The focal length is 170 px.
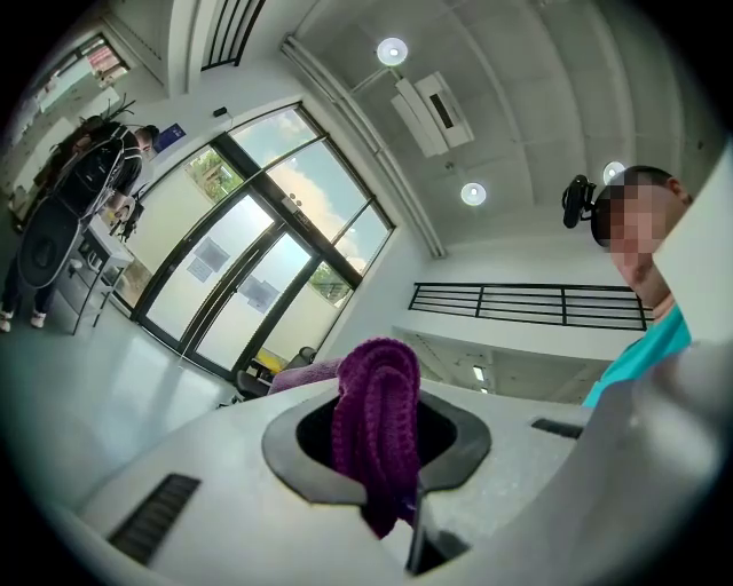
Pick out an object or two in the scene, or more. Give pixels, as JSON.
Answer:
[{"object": "purple knitted cloth", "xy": [379, 427]}]

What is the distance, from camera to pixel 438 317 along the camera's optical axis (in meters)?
3.413

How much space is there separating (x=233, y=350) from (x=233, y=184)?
252.2 centimetres

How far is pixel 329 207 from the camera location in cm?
321.3

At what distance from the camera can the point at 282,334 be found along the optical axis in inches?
105.43

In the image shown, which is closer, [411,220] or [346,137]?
[346,137]

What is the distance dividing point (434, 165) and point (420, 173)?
1.334 ft

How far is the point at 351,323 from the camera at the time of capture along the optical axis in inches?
127.10

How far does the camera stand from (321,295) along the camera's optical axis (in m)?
3.174

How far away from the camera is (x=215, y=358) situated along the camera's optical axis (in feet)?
6.409

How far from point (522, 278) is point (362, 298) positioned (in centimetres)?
333.9

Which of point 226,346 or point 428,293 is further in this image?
point 428,293

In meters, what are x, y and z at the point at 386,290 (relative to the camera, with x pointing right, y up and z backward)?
(0.389, 0.041, -3.847)

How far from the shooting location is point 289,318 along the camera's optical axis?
2.756m

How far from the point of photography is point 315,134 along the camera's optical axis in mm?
2786

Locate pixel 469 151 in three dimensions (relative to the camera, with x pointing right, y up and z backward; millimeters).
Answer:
(2176, 3070, -2843)

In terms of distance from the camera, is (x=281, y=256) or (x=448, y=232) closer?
(x=281, y=256)

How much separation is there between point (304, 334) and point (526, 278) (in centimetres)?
447.8
